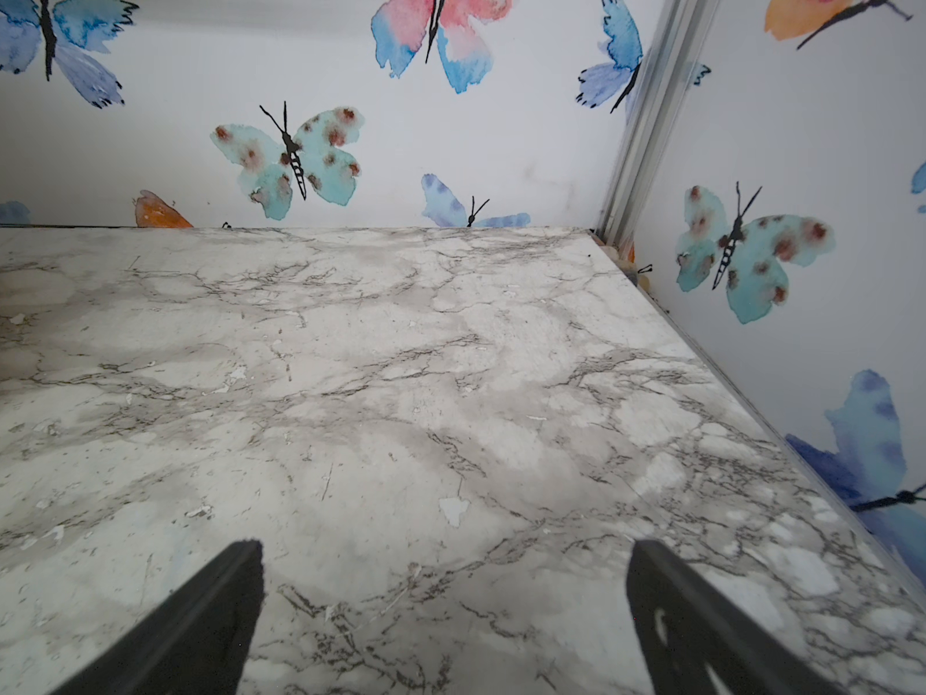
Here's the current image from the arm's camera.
| fingertips to the marble along approach axis (centimetres) | 14 |
